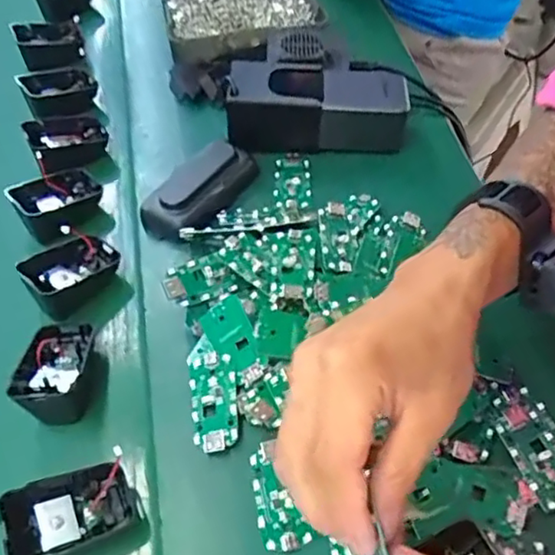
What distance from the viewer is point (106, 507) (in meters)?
0.36

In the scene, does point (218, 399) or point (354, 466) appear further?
point (218, 399)

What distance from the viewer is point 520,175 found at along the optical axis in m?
0.37

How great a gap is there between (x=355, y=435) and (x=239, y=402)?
0.531ft

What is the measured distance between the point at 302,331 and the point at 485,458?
0.14 meters

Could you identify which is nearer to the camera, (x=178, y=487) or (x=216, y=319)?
(x=178, y=487)

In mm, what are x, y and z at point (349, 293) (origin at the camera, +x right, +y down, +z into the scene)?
(50, 12, 423)

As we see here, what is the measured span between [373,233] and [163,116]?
0.25 metres

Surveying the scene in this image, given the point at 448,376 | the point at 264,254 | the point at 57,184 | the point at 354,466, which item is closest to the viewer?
the point at 354,466

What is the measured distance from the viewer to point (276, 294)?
421 millimetres

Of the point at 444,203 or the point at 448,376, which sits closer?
the point at 448,376

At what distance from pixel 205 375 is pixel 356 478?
18.2 centimetres

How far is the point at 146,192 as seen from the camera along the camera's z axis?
0.51 metres

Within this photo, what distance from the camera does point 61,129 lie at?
55.9 cm

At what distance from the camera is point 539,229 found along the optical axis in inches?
13.69

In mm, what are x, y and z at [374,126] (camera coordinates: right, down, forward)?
(86, -133, 532)

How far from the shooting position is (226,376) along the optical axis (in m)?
0.40

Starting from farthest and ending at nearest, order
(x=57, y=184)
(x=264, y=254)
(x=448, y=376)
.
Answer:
(x=57, y=184), (x=264, y=254), (x=448, y=376)

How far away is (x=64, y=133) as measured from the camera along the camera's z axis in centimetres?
55.9

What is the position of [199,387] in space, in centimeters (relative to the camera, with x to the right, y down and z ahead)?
(-5.2, 7.3, 40.2)

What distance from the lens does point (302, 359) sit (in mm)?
263

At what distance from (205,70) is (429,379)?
0.44 metres

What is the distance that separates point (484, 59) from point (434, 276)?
687mm
